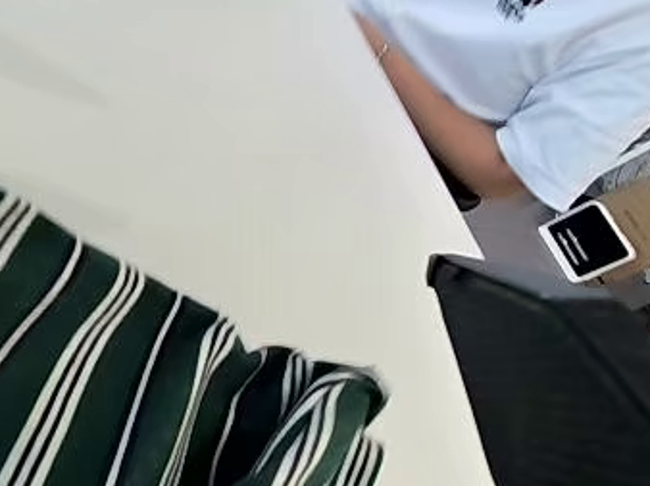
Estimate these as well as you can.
Quick one: pixel (464, 373) or pixel (470, 104), which is farther out from the camera?
Answer: pixel (470, 104)
Answer this for the image: pixel (218, 408) closer to the camera than pixel (120, 450)? Yes or no?
Answer: no
quick check: pixel (558, 48) or pixel (262, 419) closer to cam?
Answer: pixel (262, 419)
How far apart, point to point, are pixel (218, 408) and pixel (558, 48) (cm)? Just the number.
Answer: 68.1
What's the camera's distance to pixel (522, 154) (cm)? Just the number.
Answer: 75.5
